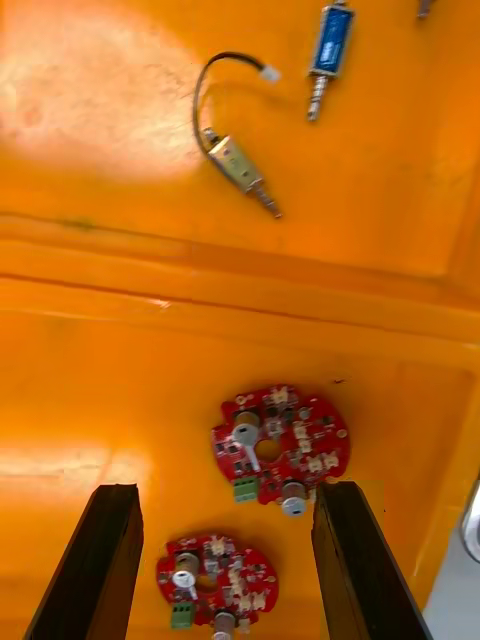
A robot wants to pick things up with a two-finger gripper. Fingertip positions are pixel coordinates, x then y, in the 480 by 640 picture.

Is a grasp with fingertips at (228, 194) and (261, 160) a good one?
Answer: Yes

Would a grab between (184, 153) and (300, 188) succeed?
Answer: Yes

